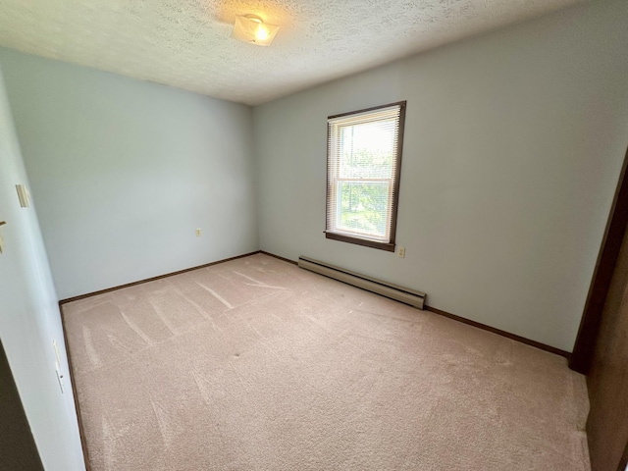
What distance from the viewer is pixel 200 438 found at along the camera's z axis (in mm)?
1317

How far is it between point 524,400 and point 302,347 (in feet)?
4.73

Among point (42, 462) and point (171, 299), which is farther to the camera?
point (171, 299)

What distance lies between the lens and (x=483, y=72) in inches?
78.7

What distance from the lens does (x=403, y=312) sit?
252cm

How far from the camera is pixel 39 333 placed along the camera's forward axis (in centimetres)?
87

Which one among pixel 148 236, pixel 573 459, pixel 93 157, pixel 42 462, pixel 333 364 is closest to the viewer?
pixel 42 462

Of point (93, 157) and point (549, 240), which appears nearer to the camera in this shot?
point (549, 240)

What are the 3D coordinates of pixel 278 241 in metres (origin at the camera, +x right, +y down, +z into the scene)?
(-0.58, 0.10, 4.14)

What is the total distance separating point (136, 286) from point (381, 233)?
301 centimetres

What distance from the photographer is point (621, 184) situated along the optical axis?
1.54 meters

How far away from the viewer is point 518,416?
1440mm

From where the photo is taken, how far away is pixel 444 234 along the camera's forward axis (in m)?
2.37

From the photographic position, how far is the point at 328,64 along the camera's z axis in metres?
2.48

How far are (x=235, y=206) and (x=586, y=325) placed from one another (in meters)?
4.01

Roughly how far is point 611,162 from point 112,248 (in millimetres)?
4494

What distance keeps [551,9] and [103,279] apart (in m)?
4.63

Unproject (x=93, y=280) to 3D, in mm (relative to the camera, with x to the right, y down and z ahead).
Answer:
(-2483, 503, 2875)

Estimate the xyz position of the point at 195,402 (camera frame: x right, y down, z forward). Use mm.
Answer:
(-707, 1000, 1524)

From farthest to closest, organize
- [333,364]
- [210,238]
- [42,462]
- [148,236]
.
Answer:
1. [210,238]
2. [148,236]
3. [333,364]
4. [42,462]

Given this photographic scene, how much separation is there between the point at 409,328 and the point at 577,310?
1.17 metres

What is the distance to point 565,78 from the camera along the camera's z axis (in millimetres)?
1708

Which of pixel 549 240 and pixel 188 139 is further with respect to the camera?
pixel 188 139
